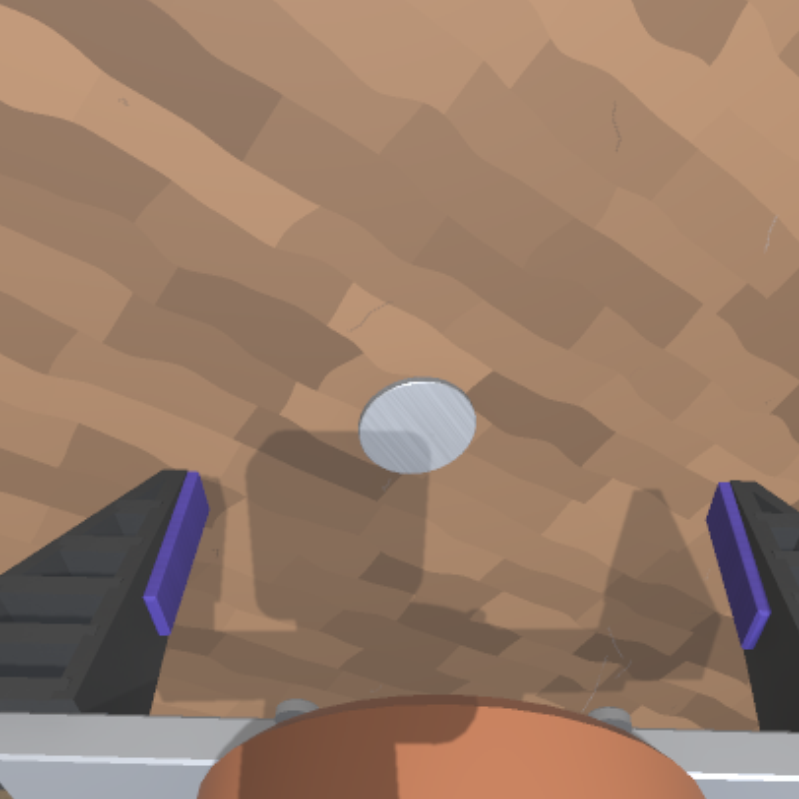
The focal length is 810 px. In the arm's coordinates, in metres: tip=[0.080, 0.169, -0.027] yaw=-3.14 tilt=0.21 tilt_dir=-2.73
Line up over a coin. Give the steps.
Coin: pixel (416, 426)
Where the gripper would land: (434, 409)
Error right in the image ≈ -0.004 m
Error up in the image ≈ -0.004 m
Image right, in the arm's axes = (cos(yaw), sin(yaw)) = (cos(-3.14), sin(-3.14)) = (-1.000, -0.002)
Image up, in the arm's axes = (-sin(yaw), cos(yaw)) = (0.002, -1.000)
Move = error right × image right + error up × image up = -0.004 × (-1.000, -0.002) + (-0.004) × (0.002, -1.000) = (0.004, 0.004) m
Target = tip + move = (0.080, 0.169) + (0.004, 0.004) = (0.084, 0.173) m
Distance to move = √(0.004² + 0.004²) = 0.006 m
Already lined up (within 0.02 m)? 0.006 < 0.02, so yes
